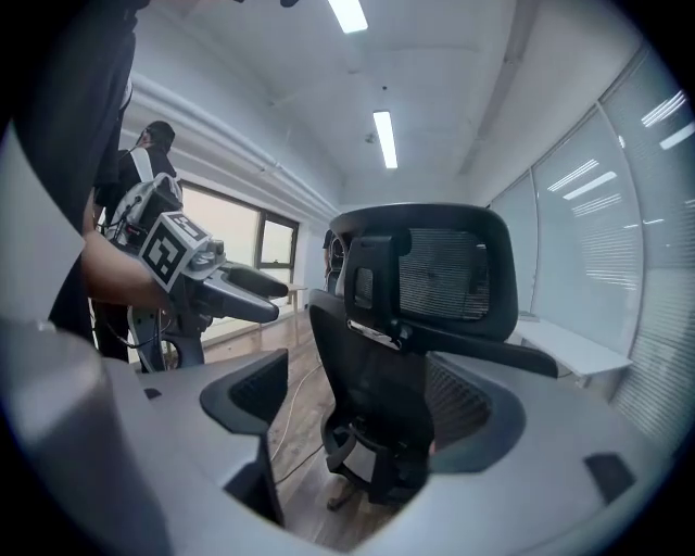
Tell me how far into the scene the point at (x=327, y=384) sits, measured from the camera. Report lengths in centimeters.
124.4 centimeters
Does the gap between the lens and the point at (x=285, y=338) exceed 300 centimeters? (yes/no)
No
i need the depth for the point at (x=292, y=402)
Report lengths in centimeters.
98.7 centimeters
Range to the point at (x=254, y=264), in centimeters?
247.3 centimeters
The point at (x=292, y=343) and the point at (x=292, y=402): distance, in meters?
0.929 meters
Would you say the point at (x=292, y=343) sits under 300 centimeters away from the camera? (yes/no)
Yes
